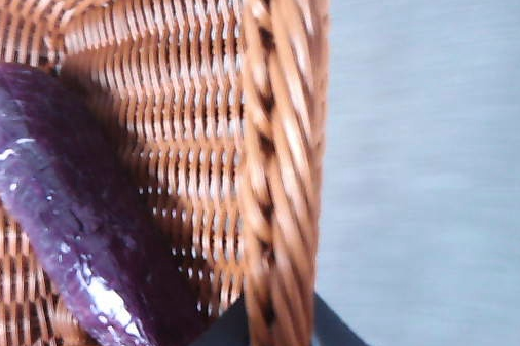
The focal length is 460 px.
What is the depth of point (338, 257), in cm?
30.0
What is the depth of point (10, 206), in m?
0.171
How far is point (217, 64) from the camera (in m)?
0.173
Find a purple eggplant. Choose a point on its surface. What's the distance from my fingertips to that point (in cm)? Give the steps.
Where the fingertips would meet: at (284, 290), depth ≈ 13.4 cm
Purple eggplant: at (72, 224), depth ≈ 16.3 cm
Ahead = object depth - fingertip depth = 16.3 - 13.4 = 2.9 cm
Right of the fingertips ≈ -7.4 cm
Down from the fingertips ≈ -1.8 cm
Straight-line distance = sqrt(ahead^2 + right^2 + down^2) = sqrt(2.9^2 + (-7.4)^2 + (-1.8)^2) = 8.1 cm
